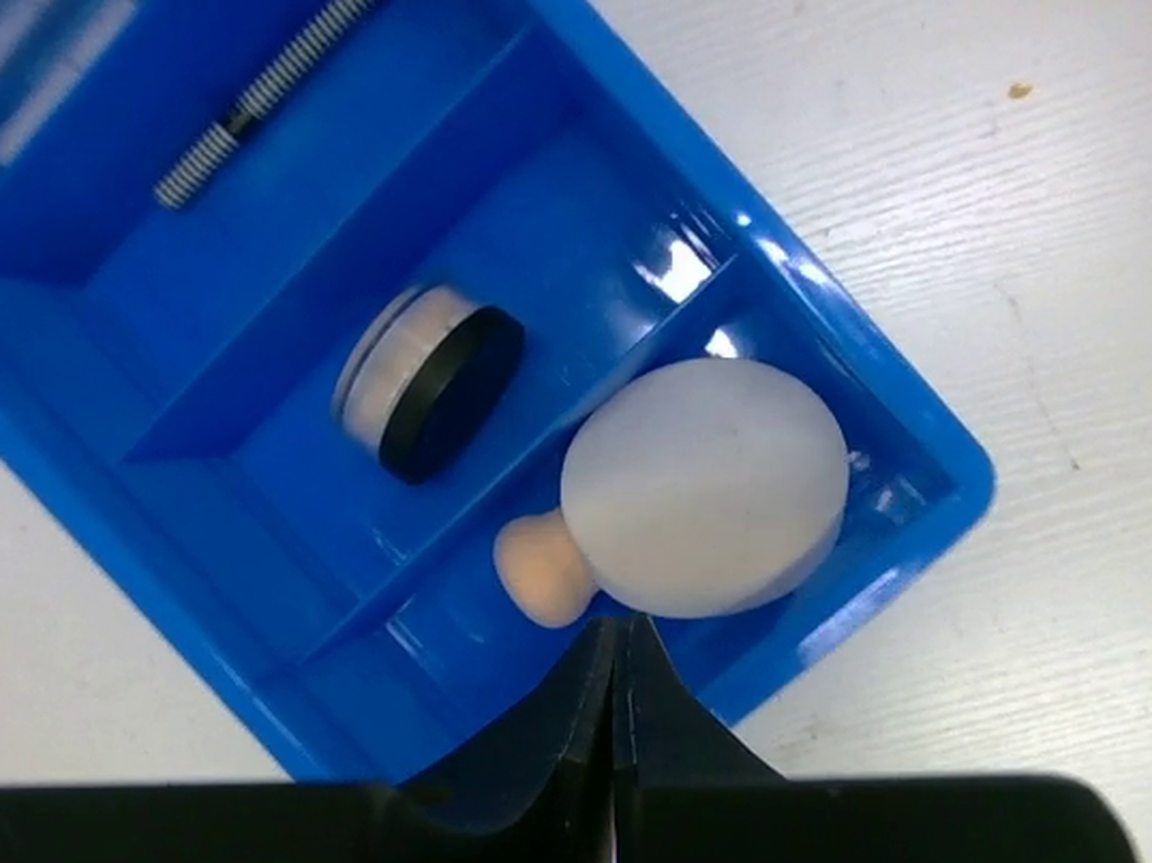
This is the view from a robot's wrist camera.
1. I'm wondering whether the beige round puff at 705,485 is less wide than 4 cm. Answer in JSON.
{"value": false}
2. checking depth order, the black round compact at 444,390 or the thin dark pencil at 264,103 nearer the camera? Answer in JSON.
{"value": "black round compact"}
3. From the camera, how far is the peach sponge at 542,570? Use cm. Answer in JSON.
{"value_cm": 26.6}
